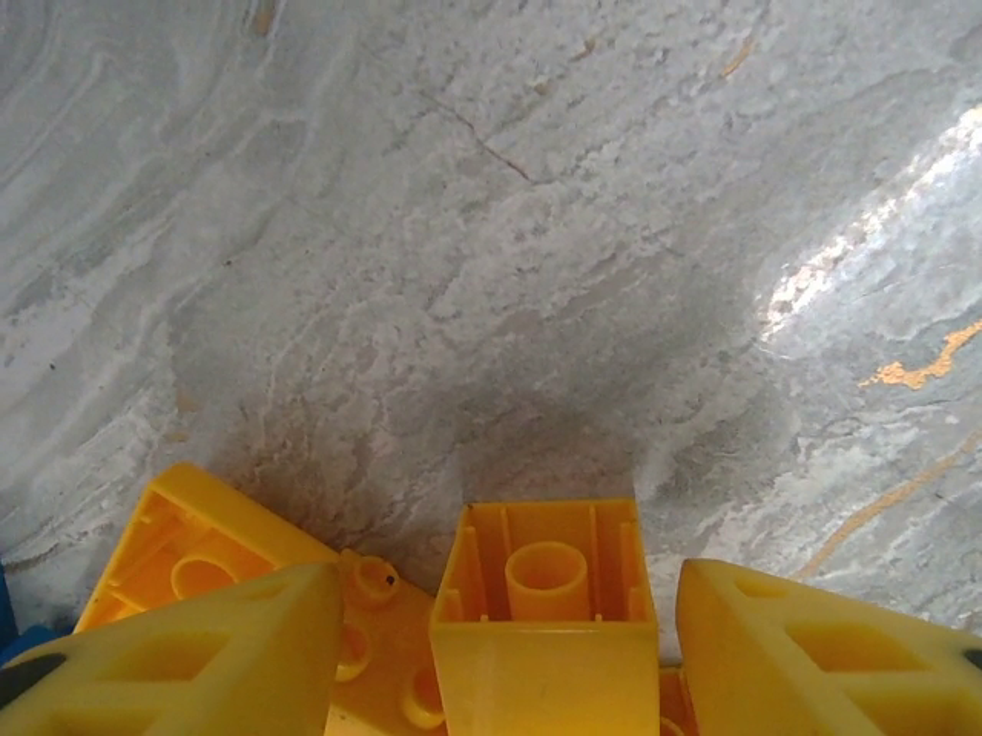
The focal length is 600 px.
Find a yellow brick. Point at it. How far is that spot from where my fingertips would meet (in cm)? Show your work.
Where the fingertips would meet: at (506, 595), depth ≈ 9.3 cm
Yellow brick: at (545, 591), depth ≈ 8.9 cm
Ahead = object depth - fingertip depth = 8.9 - 9.3 = -0.4 cm
Right of the fingertips ≈ 0.6 cm
Down from the fingertips ≈ -0.2 cm
Total distance = √(ahead² + right² + down²) = √((-0.4)² + 0.6² + (-0.2)²) = 0.7 cm
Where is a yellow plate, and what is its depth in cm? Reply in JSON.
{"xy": [184, 560], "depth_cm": 9.9}
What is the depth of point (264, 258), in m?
0.10
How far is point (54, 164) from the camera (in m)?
0.10
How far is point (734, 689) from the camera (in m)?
0.07
